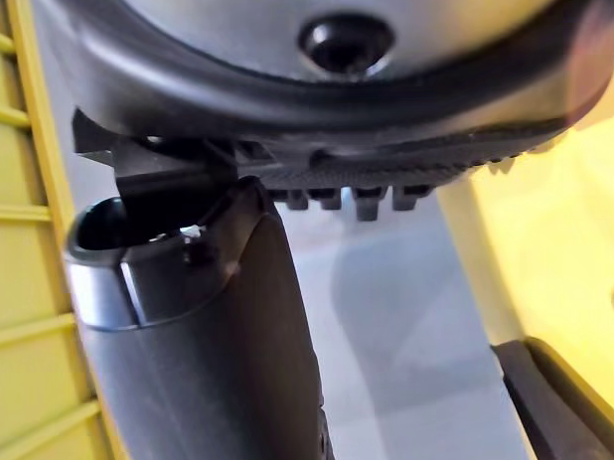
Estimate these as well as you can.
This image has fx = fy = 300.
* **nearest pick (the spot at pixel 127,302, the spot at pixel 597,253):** spot at pixel 127,302
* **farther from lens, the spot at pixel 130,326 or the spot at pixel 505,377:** spot at pixel 505,377
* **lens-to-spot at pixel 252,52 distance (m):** 0.06
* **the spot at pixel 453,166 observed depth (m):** 0.07
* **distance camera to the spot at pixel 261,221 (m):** 0.06
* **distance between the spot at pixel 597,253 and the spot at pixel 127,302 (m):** 0.15
